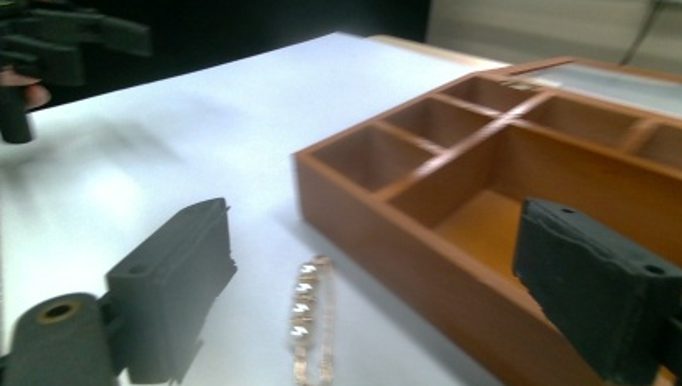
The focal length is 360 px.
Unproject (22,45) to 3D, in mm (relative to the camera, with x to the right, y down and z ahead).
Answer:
(-197, -91, 218)

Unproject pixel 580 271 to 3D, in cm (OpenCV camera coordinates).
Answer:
(4.9, 1.6, 7.3)

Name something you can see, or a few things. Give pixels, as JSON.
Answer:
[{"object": "bracelet", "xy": [310, 324]}]

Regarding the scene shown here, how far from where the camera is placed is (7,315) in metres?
0.188

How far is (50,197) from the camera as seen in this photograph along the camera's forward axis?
10.76 inches

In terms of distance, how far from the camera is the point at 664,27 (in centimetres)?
101.6

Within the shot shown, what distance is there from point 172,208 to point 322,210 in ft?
0.392

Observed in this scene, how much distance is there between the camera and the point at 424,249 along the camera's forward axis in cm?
15.2

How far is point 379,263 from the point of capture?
185 mm

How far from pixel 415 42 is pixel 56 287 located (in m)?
1.237

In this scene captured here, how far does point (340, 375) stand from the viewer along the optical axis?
156mm

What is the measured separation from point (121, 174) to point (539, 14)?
57.38 inches

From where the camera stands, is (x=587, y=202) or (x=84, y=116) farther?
(x=84, y=116)

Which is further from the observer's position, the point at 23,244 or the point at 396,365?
the point at 23,244

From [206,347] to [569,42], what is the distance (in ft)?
4.830

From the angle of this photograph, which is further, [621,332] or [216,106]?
[216,106]

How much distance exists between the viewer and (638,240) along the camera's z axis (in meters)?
0.199

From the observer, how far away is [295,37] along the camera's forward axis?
0.907 m
